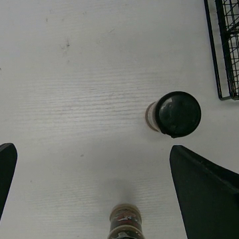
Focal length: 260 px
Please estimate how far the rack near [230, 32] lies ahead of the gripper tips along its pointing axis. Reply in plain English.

17.6 centimeters in the pointing direction.

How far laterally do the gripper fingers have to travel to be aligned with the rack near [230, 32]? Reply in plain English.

14.7 centimeters right.

